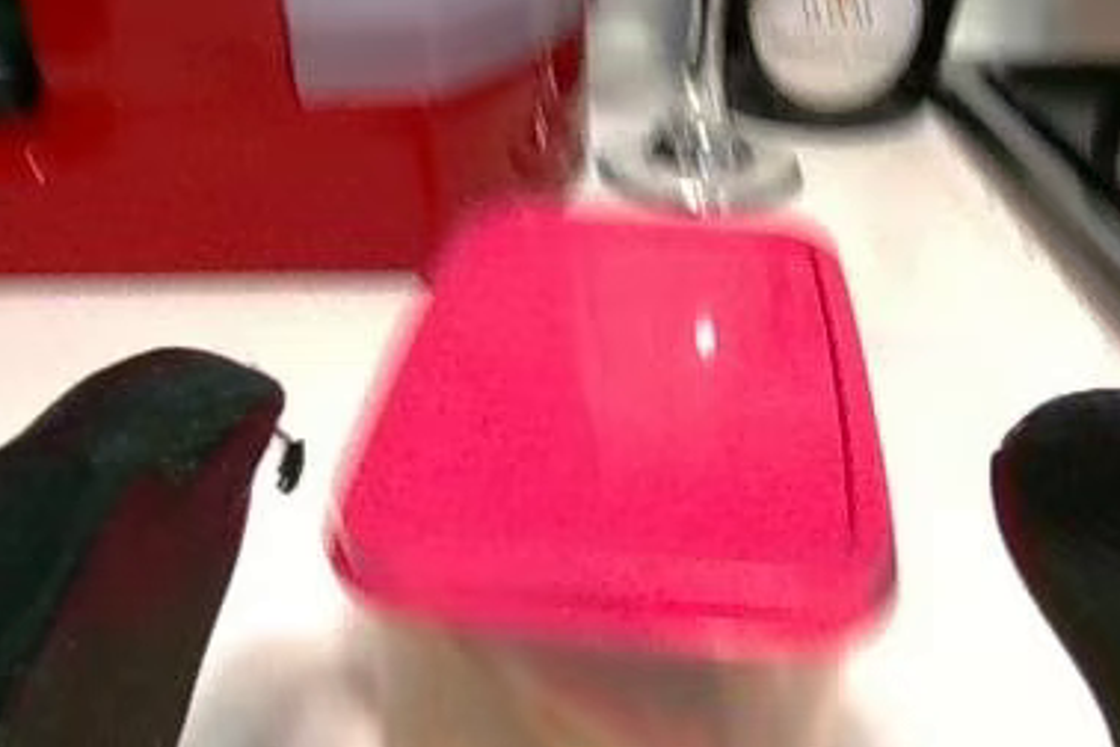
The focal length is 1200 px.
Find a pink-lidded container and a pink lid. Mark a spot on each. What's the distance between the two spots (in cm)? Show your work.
Pink-lidded container: pixel (608, 535), depth ~ 12.7 cm
Pink lid: pixel (623, 452), depth ~ 14.0 cm
Offset across the image ~ 0.8 cm
Depth offset = 14.0 - 12.7 = 1.3 cm
Total distance = sqrt(offset across the image**2 + depth offset**2) = sqrt(0.8**2 + 1.3**2) = 1.5 cm
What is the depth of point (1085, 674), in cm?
9.3
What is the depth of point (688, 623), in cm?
11.9
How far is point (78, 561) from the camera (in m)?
0.066
